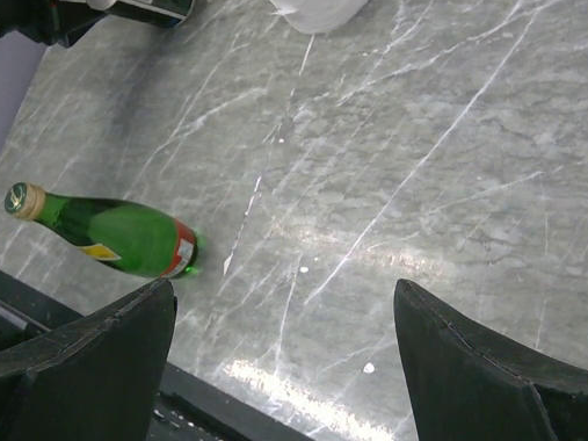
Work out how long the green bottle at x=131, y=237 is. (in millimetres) 181 mm.
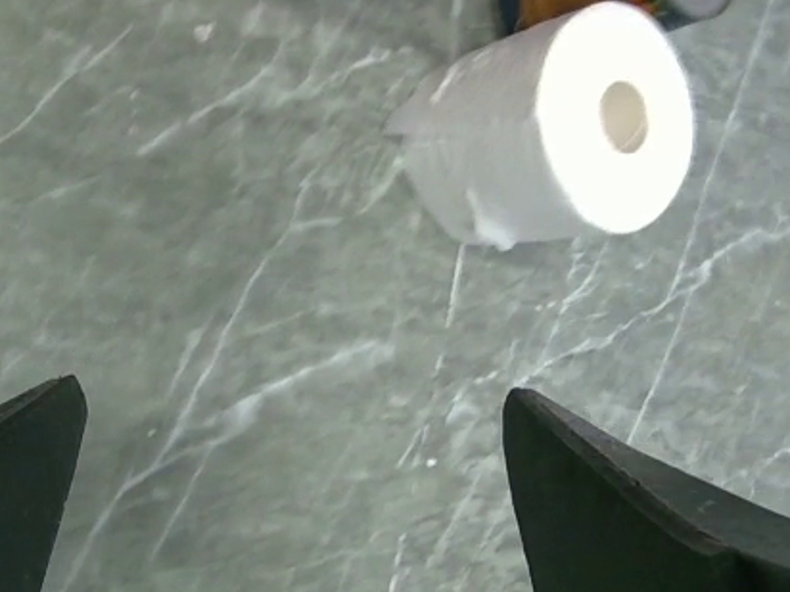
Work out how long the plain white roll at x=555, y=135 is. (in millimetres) 143 mm.
